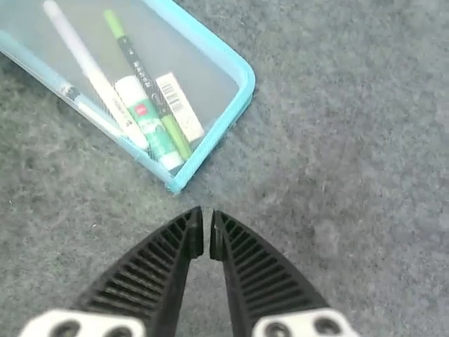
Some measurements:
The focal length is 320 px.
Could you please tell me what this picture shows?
A robot gripper is positioned over a grey surface, near a light blue-edged container that holds several stationery items.

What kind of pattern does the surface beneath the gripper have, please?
Mottled grey

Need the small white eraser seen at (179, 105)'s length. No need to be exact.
6 centimeters

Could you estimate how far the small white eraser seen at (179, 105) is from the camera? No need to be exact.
28 centimeters

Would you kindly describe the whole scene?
A container with a light blue rim sits at the upper left on a mottled grey surface, holding pen-like items, a green and white tube, and a small white item with a barcode. Two black ridged gripper fingers reach in from the bottom of the view. The rest of the surface looks empty.

